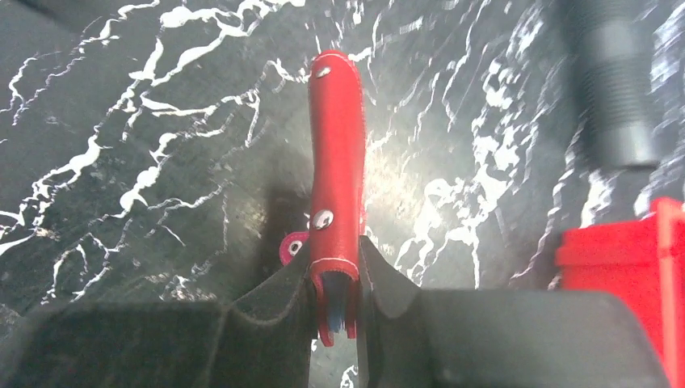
Taking the surface at (90, 198) as the reference, the surface at (426, 181) is farther away by 7 centimeters.
The surface at (243, 242) has a depth from the camera of 21 centimeters.
The picture puts the surface at (594, 368) at a depth of 3 centimeters.
Between the surface at (127, 40) and the surface at (336, 142), the one closer to the camera is the surface at (336, 142).
The z-distance from the camera to the surface at (590, 103) is 32 centimeters.
